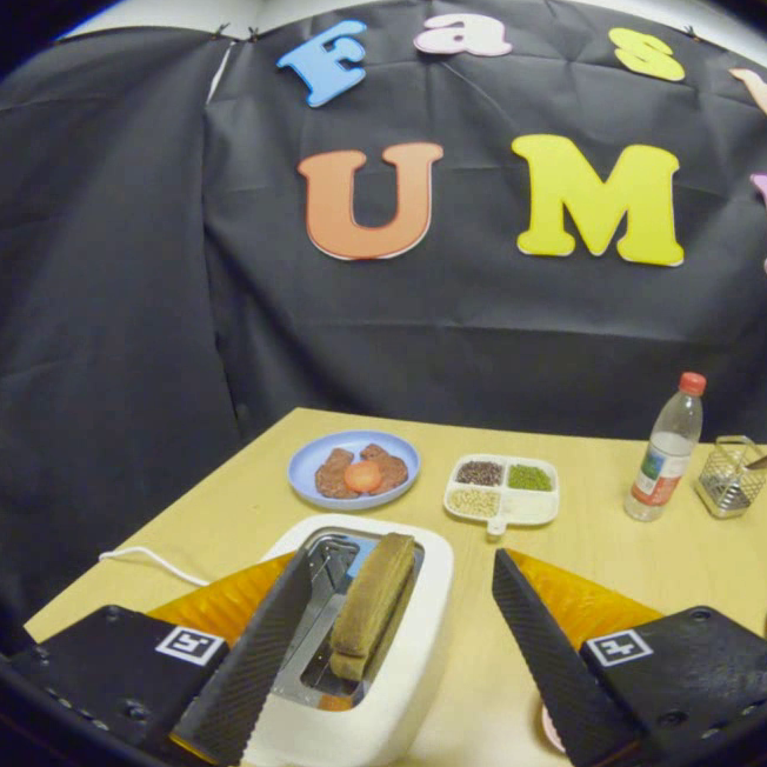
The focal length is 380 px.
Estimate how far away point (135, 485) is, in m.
0.66
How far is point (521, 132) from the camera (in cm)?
59.1
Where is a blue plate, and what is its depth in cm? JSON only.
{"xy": [357, 439], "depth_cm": 65.3}
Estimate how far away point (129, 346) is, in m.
0.62
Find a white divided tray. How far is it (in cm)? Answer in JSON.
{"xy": [525, 507], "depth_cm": 47.4}
